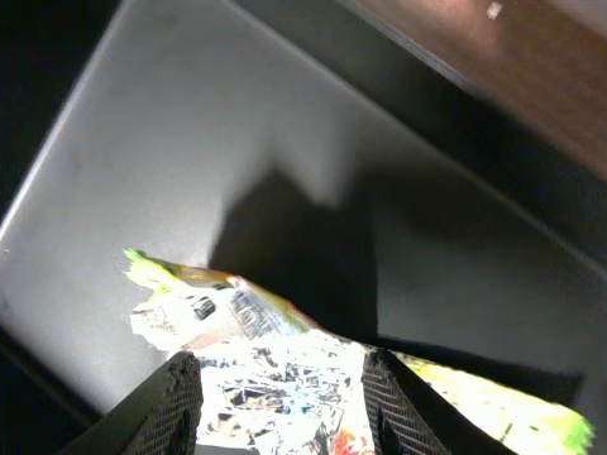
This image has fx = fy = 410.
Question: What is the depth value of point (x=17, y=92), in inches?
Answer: Around 5.1 inches

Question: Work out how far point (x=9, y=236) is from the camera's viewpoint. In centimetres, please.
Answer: Around 15.8 centimetres

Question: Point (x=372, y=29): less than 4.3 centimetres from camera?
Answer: No

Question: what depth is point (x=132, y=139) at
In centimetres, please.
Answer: Around 14.5 centimetres

